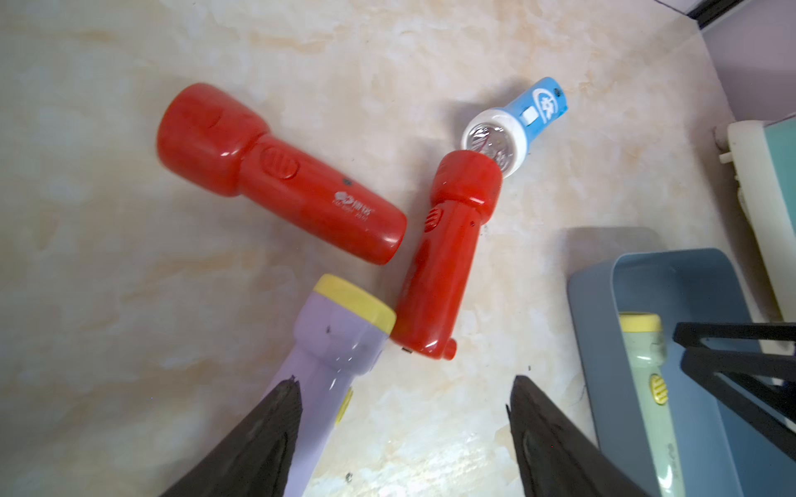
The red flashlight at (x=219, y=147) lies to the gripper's left.
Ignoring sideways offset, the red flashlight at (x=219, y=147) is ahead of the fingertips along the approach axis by 66 mm.
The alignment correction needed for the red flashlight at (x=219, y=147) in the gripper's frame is 81 mm to the left and 66 mm up.
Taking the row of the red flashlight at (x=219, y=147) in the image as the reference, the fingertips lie below it.
